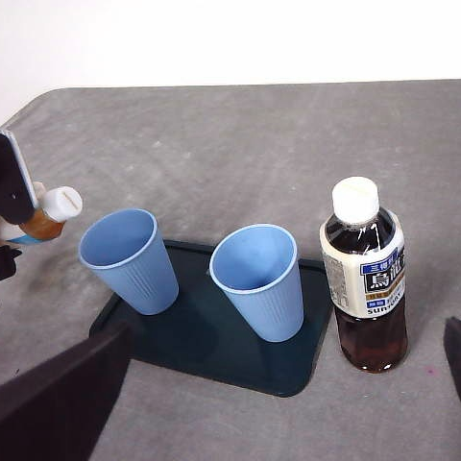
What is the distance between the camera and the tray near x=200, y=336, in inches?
18.6 in
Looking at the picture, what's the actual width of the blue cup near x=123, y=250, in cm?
7.6 cm
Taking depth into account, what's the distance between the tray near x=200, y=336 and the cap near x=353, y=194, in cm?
27.0 cm
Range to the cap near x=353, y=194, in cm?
29.0 cm
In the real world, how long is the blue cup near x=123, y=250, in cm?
12.0 cm
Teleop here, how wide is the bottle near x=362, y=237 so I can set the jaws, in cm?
5.6 cm
